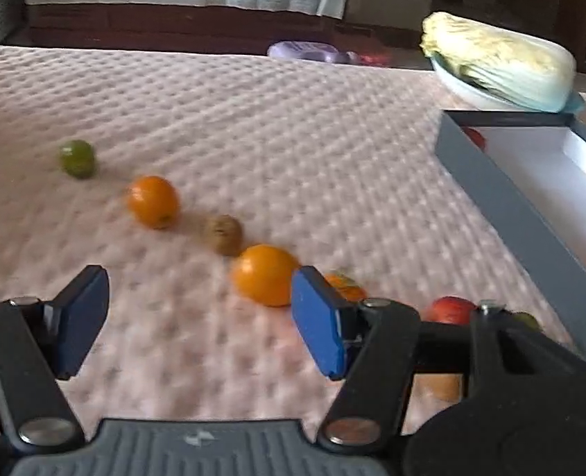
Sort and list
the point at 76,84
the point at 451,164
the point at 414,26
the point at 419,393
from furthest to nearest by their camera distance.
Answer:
the point at 414,26 > the point at 76,84 > the point at 451,164 > the point at 419,393

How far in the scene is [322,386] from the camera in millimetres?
249

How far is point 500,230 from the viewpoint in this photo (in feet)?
1.190

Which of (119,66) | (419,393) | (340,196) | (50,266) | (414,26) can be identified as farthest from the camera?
(414,26)

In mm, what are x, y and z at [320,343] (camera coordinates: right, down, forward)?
(7, 25, 122)

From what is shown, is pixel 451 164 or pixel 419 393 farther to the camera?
pixel 451 164

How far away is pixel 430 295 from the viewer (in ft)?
1.014

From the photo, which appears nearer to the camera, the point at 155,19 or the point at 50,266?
the point at 50,266

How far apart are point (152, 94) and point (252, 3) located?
139.1 cm

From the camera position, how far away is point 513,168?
0.443m

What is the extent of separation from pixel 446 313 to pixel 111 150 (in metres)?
0.275

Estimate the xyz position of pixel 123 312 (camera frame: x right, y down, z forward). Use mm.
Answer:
(-88, 41, 263)

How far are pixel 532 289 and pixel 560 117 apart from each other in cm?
23.9

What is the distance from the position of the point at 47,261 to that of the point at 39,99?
0.751ft

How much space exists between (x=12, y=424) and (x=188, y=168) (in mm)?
333

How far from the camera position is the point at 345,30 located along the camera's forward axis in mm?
2021

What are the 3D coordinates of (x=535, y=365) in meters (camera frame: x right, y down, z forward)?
(0.044, 0.024, 0.085)

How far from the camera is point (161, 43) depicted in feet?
5.678

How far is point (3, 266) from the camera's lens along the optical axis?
0.268 meters

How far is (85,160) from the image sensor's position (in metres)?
0.343

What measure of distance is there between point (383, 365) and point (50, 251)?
256mm

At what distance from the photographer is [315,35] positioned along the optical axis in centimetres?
178.9

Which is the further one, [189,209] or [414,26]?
[414,26]
